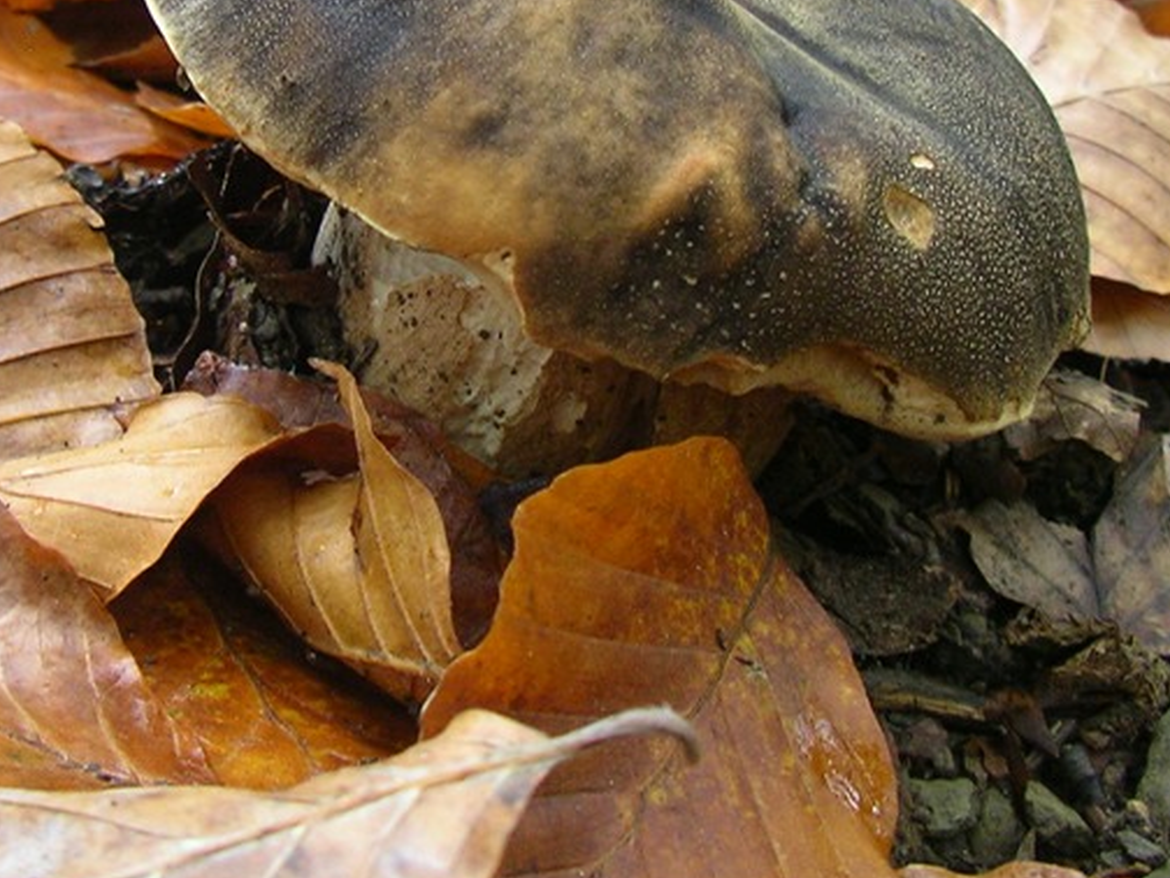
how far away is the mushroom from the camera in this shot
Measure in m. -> about 0.169 meters
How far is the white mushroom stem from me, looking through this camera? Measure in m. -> about 0.200 meters
